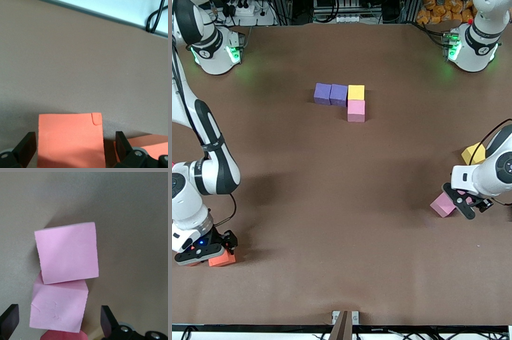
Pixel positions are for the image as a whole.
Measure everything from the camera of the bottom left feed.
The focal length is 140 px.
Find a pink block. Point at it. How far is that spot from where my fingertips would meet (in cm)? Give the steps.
Where the fingertips would meet: pixel (59, 312), depth: about 16.4 cm
Pink block: pixel (59, 308), depth: about 16.4 cm
Ahead = object depth - fingertip depth = 16.4 - 16.4 = 0.0 cm
Right of the fingertips: about -0.1 cm
Down from the fingertips: about -0.5 cm
Total distance = sqrt(ahead^2 + right^2 + down^2) = sqrt(0.0^2 + (-0.1)^2 + (-0.5)^2) = 0.5 cm
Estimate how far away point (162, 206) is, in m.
0.195
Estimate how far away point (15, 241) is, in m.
0.201
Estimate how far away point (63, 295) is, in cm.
16.0
